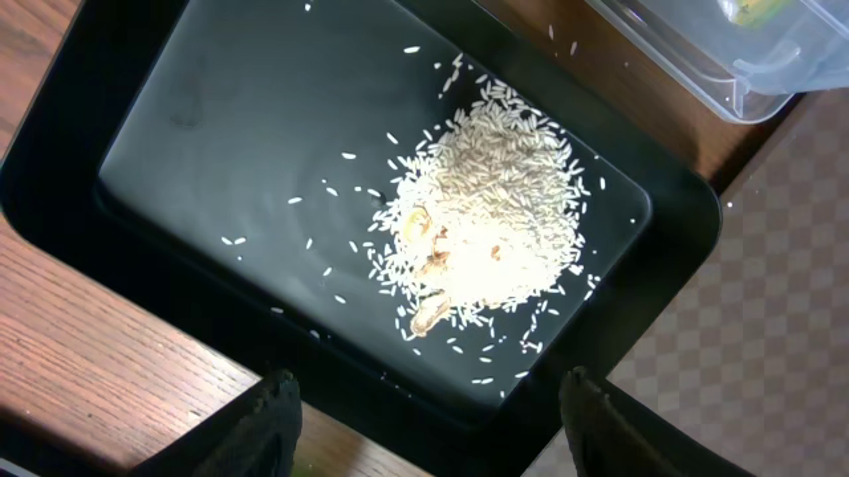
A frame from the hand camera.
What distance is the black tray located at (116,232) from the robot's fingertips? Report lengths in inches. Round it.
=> Estimated at 8 in.
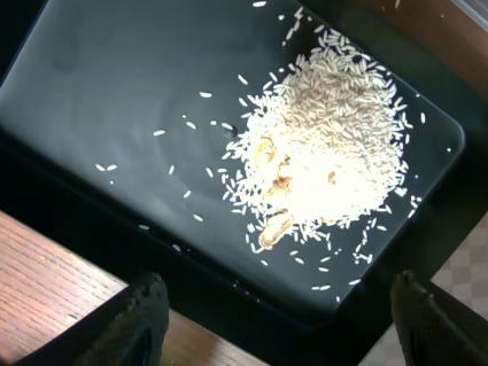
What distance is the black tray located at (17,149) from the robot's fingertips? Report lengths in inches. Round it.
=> Estimated at 8 in.
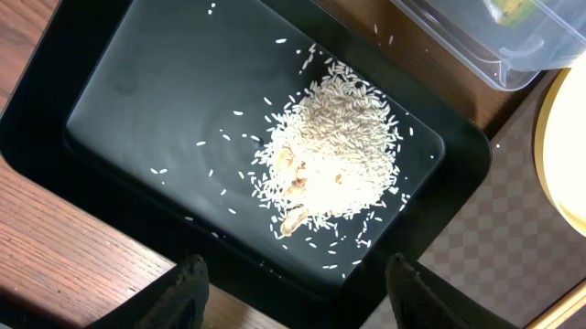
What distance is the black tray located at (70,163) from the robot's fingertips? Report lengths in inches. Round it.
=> Estimated at 8 in.
